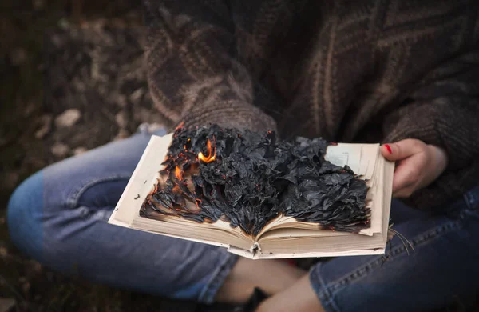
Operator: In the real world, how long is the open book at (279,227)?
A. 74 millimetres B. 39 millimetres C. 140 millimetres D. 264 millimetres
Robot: D
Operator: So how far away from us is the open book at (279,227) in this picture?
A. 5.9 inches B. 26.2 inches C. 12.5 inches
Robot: B
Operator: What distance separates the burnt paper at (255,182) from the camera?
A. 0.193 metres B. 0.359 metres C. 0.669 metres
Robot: C
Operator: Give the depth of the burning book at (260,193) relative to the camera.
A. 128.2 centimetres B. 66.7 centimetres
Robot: B
